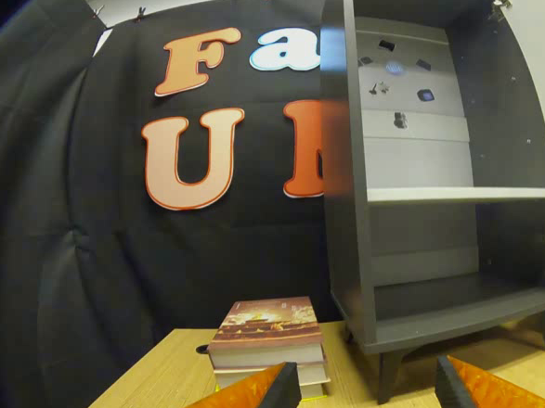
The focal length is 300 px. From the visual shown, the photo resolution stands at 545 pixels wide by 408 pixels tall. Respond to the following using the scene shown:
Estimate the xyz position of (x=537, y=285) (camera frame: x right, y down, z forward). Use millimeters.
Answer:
(460, 160, 351)

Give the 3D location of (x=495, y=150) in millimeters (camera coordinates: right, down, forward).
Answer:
(468, -149, 501)

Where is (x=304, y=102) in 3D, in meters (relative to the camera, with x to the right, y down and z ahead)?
(0.072, -0.324, 0.790)

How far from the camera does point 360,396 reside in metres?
0.356

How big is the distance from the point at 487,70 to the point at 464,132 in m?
0.194

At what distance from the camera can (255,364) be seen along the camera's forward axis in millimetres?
377

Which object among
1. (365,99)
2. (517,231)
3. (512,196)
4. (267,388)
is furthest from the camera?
(365,99)

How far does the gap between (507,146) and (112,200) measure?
106.5cm

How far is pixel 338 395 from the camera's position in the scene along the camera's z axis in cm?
37.3

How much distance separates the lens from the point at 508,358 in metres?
0.321

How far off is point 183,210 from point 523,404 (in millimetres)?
839

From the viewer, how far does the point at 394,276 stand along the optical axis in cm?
56.6

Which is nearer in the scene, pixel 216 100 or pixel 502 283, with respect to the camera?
pixel 502 283

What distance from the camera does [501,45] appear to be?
1.370ft

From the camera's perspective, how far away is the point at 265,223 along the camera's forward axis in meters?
0.781

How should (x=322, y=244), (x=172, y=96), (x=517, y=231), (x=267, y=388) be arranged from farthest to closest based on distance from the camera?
(x=172, y=96) > (x=322, y=244) > (x=517, y=231) > (x=267, y=388)

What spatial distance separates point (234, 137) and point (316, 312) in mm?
590

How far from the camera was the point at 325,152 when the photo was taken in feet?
1.952

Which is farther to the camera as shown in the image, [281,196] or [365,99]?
[281,196]

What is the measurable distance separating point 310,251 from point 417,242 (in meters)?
0.290

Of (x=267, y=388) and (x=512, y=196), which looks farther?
(x=512, y=196)

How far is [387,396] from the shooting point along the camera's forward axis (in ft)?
1.059

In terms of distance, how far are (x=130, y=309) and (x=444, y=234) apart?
3.077ft
